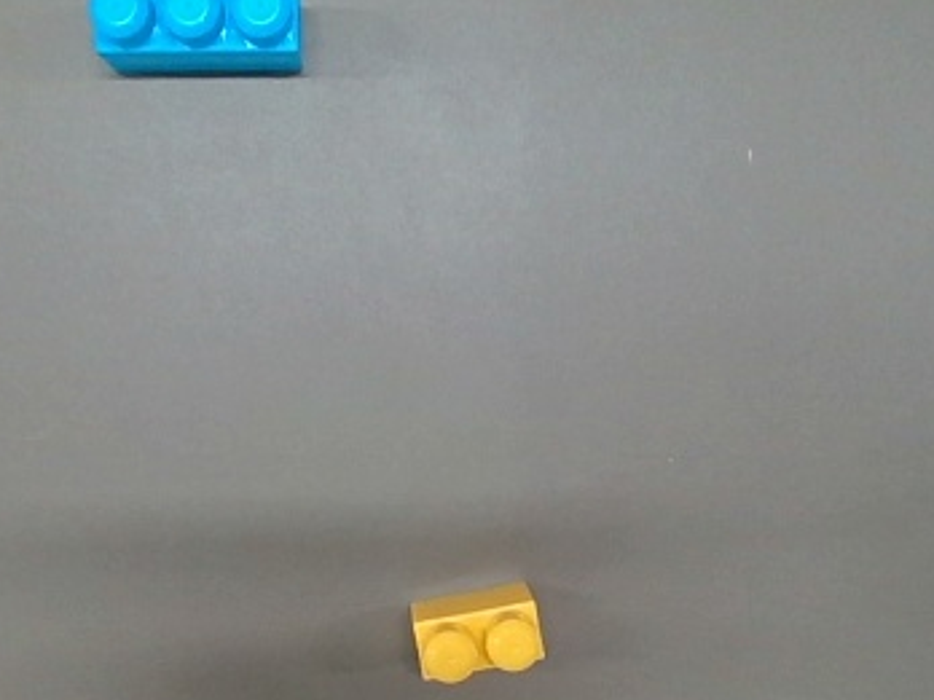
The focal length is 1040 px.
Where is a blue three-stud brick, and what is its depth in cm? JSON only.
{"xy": [157, 25], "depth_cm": 47.3}
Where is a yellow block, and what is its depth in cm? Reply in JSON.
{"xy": [471, 628], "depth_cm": 51.3}
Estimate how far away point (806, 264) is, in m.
0.527
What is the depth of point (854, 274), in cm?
52.8
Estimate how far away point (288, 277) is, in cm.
52.9
